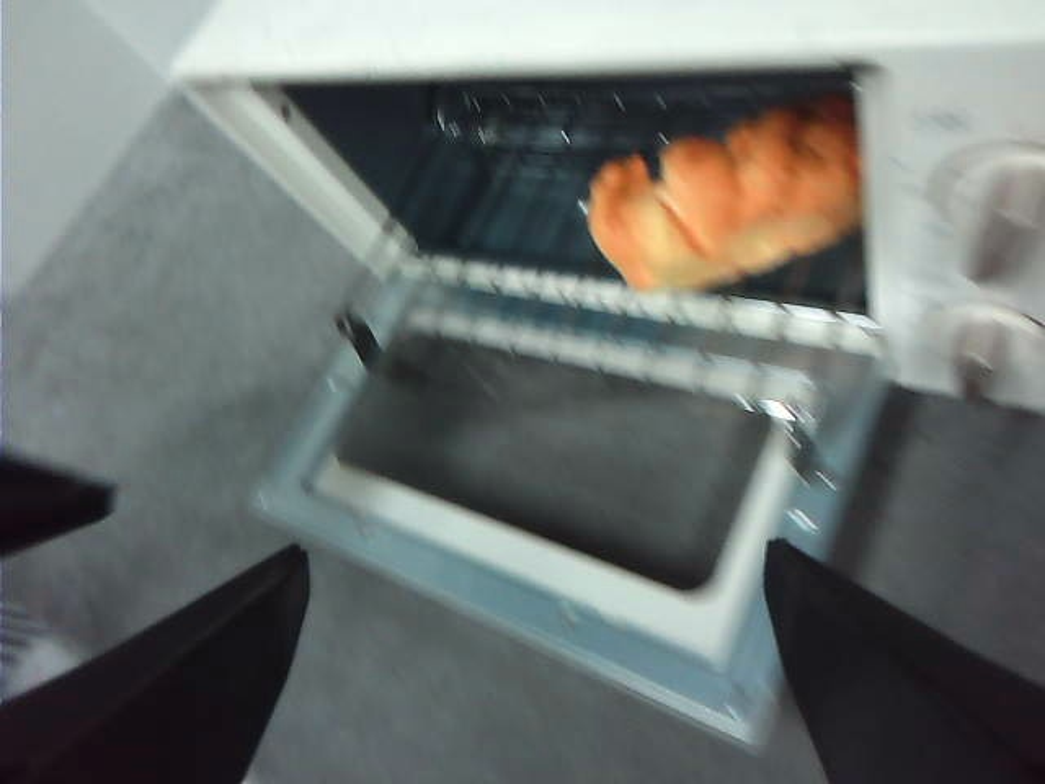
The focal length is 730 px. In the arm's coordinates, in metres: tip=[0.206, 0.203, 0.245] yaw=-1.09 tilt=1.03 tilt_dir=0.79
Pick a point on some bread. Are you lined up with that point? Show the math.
Bread: at (735, 195)
Going straight down, the gripper lands at: (793, 748)
Offset right in the image ≈ 0.034 m (as if seen from straight overhead; perspective puts the point's pixel left of the landing spot)
Offset up in the image ≈ 0.166 m
Image right, in the arm's axes = (cos(yaw), sin(yaw)) = (cos(-1.09), sin(-1.09)) = (0.462, -0.887)
Image up, in the arm's axes = (-sin(yaw), cos(yaw)) = (0.887, 0.462)
Move = offset right × image right + offset up × image up = 0.034 × (0.462, -0.887) + 0.166 × (0.887, 0.462) = (0.163, 0.047) m
Goal = tip + move = (0.206, 0.203) + (0.163, 0.047) = (0.369, 0.250) m
Length of the move = √(0.163² + 0.047²) = 0.170 m
Lined up (within 0.02 m)? 0.170 ≥ 0.02, so no
